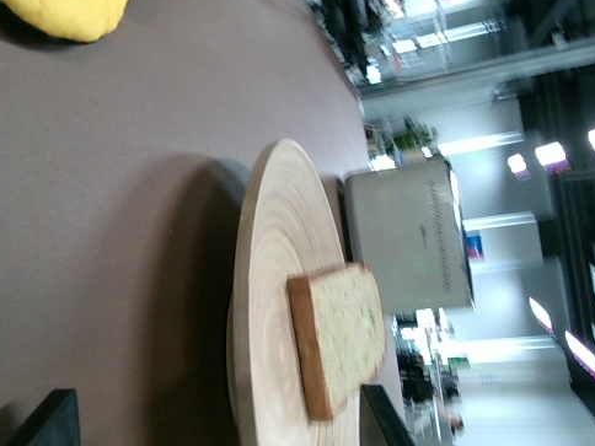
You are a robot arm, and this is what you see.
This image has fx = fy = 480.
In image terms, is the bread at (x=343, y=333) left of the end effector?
No
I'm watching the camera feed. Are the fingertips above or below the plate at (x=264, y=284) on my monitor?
Below
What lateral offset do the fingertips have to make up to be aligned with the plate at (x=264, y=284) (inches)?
Right by 0.8 inches
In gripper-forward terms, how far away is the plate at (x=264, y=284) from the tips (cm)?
14.1 centimeters
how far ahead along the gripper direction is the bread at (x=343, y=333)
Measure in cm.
22.7 centimeters
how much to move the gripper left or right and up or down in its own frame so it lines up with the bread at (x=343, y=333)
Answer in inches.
Right by 3.5 inches, down by 2.2 inches
